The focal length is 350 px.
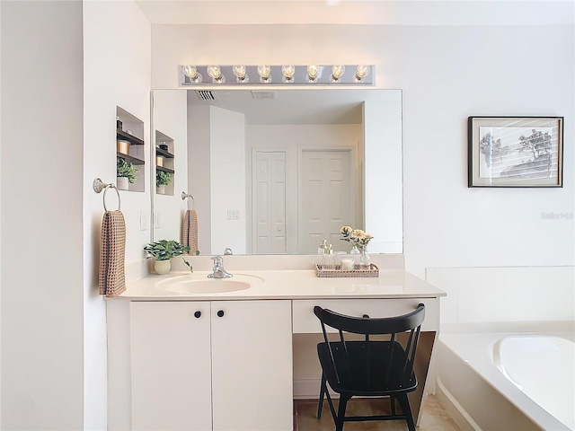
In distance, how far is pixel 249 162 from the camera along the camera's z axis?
6.73 feet

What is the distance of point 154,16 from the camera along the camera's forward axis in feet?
6.47

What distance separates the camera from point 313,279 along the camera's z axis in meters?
1.86

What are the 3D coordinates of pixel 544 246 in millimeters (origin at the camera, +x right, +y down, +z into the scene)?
(1589, 191, 2143)

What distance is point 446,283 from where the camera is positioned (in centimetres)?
213

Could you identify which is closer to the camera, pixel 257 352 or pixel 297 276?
pixel 257 352

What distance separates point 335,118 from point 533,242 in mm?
1438

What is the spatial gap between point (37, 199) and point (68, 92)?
0.44 m

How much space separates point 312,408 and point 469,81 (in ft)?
7.00

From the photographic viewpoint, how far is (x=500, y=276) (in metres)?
2.13

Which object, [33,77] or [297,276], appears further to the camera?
[297,276]

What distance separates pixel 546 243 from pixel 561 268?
0.18 m

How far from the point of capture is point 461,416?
1797 mm

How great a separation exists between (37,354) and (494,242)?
241cm

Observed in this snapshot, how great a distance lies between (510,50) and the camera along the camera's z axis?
2098 mm

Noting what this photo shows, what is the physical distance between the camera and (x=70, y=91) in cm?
136

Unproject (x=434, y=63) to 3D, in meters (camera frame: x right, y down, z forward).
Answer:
(0.88, -0.91, 2.08)

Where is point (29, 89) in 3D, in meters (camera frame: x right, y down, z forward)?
(-1.02, -0.50, 1.37)

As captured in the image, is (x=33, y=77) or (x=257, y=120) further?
(x=257, y=120)

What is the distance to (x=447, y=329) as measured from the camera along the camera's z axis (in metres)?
2.13

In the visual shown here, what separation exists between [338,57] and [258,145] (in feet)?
2.35
